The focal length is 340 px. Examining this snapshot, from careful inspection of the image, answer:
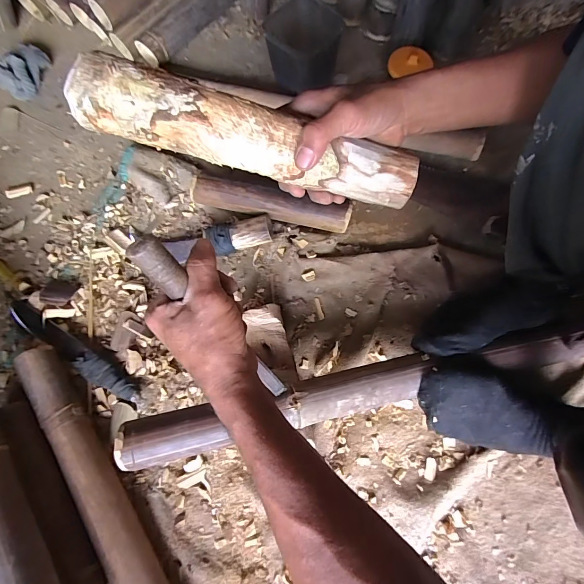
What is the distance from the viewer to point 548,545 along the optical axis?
0.453m

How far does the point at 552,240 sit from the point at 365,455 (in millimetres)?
363

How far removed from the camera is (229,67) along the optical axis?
0.696 metres

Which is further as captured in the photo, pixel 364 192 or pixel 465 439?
pixel 465 439

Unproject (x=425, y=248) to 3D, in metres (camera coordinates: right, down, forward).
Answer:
(0.223, -0.073, 0.569)

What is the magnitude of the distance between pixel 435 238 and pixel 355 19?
1.677 feet

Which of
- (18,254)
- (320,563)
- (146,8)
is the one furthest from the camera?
(146,8)

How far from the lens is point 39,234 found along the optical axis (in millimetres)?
616

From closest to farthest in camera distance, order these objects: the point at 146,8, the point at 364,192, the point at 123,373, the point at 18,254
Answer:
the point at 364,192 < the point at 123,373 < the point at 18,254 < the point at 146,8

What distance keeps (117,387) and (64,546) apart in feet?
0.609

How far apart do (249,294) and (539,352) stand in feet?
1.405

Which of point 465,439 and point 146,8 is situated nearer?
point 465,439

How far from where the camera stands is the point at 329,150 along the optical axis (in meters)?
0.312

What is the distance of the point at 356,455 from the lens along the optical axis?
0.496 m

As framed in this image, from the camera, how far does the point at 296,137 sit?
12.03 inches

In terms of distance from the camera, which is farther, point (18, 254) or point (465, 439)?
point (18, 254)

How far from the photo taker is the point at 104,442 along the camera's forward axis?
507 mm

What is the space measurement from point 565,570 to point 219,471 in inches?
18.38

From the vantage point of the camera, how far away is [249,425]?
25.4cm

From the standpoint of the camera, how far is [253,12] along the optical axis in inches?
28.05

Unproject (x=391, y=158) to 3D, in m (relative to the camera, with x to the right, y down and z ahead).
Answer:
(0.098, -0.131, 0.330)

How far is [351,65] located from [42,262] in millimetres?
697

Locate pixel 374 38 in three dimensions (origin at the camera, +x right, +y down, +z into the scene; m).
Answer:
(0.174, -0.533, 0.703)
